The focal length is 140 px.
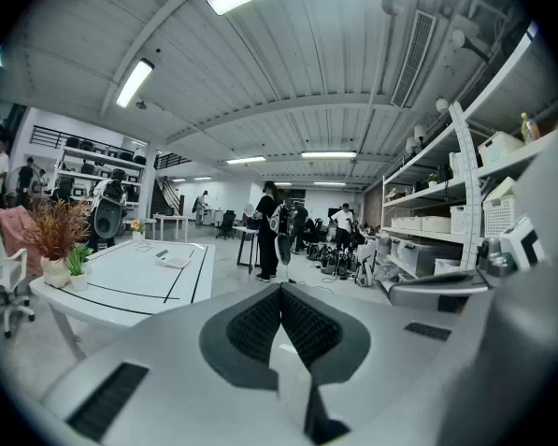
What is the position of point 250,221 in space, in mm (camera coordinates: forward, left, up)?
(2511, 505, 32)

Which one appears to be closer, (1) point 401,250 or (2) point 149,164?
(1) point 401,250

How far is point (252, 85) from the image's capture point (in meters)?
1.518

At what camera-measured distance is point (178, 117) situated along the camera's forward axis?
1.909 m

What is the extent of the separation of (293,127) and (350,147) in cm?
152.4

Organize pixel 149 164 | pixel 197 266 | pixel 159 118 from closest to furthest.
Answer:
pixel 197 266
pixel 159 118
pixel 149 164

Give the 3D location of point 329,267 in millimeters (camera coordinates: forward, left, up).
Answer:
(2569, -962, -864)

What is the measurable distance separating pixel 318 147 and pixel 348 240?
2582 mm

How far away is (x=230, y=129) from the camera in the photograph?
271.5cm

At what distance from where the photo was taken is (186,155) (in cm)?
363.4

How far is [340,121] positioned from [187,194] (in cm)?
552.2

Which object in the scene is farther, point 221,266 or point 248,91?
point 221,266

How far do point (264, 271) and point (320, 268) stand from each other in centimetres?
137.2

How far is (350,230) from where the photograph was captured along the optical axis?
3.524 m

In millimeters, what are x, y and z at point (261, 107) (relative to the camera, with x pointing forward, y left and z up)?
(1935, 294, 1921)

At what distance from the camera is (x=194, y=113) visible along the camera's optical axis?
6.791 feet

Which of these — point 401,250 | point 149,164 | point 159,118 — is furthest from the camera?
point 149,164

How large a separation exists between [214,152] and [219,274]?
378.7 cm

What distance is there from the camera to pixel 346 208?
358.1cm

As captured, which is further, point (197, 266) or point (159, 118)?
point (159, 118)

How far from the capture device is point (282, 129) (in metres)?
2.664

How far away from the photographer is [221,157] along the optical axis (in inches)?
172.18

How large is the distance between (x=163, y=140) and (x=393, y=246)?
18.572 feet
